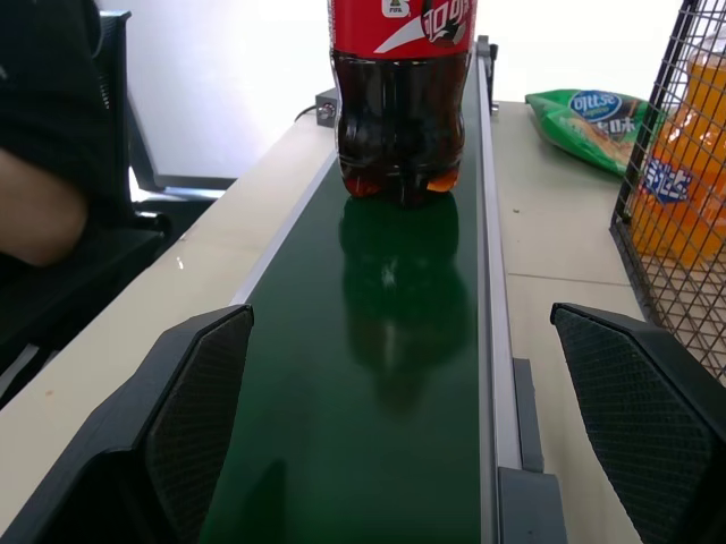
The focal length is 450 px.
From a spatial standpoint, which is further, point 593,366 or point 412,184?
point 412,184

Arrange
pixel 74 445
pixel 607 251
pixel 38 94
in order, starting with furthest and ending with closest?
pixel 38 94 → pixel 607 251 → pixel 74 445

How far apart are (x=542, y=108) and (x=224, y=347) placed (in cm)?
45.5

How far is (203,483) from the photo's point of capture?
0.070 metres

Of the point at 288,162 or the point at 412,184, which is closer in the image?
the point at 412,184

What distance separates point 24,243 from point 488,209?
431mm

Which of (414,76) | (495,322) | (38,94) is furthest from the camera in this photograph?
(38,94)

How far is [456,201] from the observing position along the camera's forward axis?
8.61 inches

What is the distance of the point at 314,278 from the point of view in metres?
0.168

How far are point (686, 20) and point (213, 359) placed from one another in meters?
0.297

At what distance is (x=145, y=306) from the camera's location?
0.271 m

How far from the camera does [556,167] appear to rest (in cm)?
40.3

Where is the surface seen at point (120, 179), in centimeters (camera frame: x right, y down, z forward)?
(-28.7, -11.3, 53.3)

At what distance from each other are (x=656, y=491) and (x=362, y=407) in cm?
6.8

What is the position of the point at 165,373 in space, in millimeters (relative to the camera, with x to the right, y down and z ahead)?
(-29, 15, 66)

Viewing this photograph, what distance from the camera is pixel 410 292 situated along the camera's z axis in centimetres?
16.0

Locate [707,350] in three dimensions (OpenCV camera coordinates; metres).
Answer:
(0.173, 0.039, 0.221)

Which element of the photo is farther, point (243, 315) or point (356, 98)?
point (356, 98)

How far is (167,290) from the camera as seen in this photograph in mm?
285

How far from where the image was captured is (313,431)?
0.112 meters

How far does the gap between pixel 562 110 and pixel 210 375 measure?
16.49 inches

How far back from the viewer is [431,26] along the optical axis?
0.172m

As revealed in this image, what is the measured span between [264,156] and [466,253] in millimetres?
337
